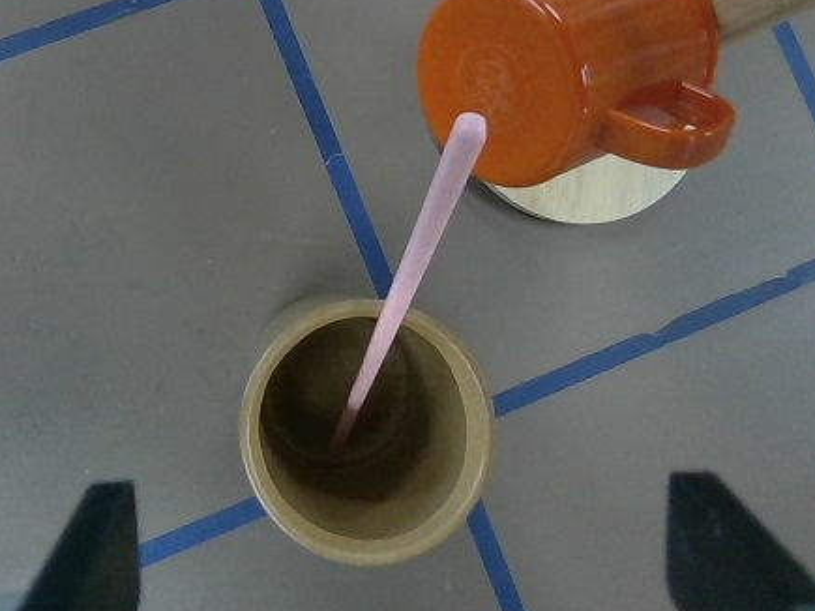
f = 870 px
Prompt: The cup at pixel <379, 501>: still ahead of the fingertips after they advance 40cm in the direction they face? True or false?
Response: False.

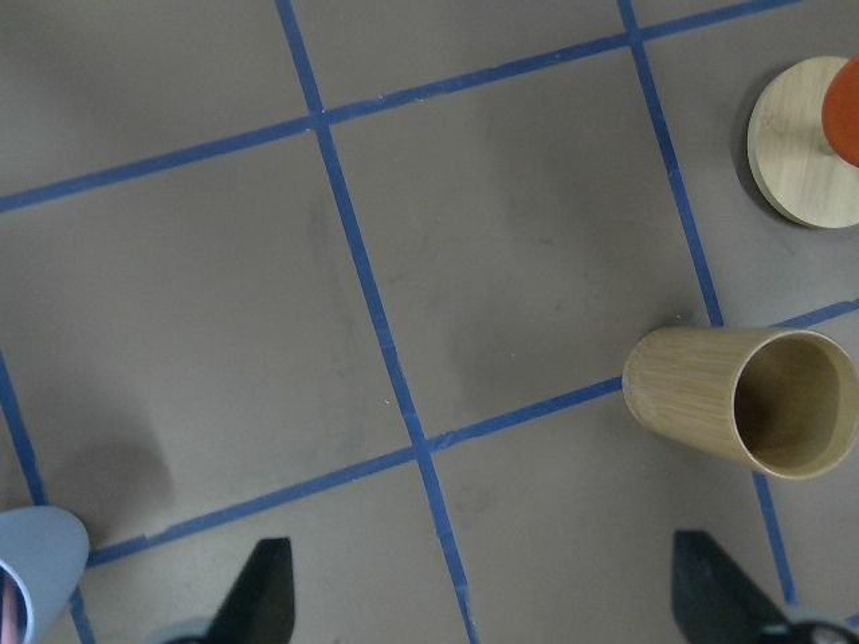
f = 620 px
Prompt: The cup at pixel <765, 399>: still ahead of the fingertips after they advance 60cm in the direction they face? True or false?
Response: False.

